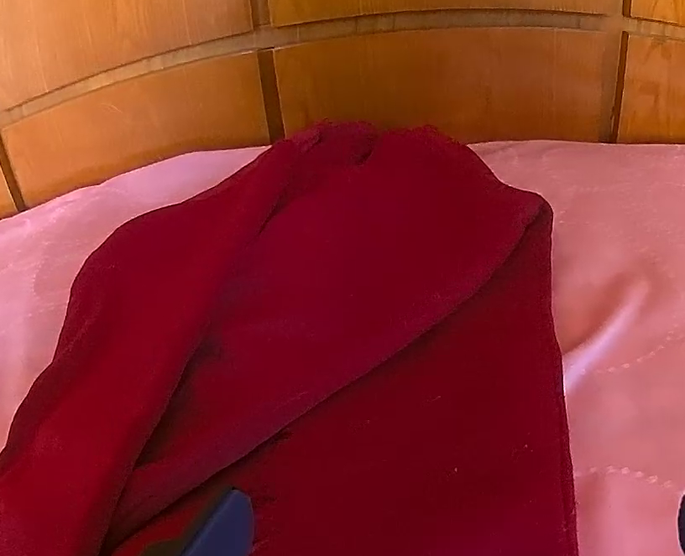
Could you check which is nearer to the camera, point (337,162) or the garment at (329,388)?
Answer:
the garment at (329,388)
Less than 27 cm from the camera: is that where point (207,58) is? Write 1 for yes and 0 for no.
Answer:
0
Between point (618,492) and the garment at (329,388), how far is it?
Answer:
around 15.9 cm
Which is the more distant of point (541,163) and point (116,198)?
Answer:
point (116,198)
